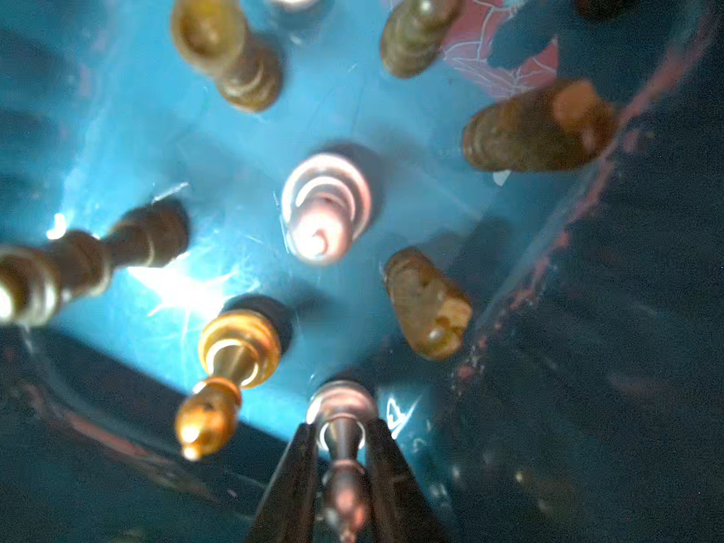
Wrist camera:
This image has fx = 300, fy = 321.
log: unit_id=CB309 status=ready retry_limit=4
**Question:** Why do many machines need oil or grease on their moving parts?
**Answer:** Oil or grease reduces friction and wear between parts that rub together.

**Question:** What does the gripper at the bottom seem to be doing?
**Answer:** Picking up a small metallic piece

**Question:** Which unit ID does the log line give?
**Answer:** The log line gives the unit ID as CB309.

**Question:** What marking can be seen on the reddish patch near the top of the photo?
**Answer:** The reddish patch has thin, pale lines branching across it.

**Question:** 3.4 centimetres — is the box floor at (150,140) closer than that to the camera?
**Answer:** No.

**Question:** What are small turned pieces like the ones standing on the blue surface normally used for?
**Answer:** Playing chess

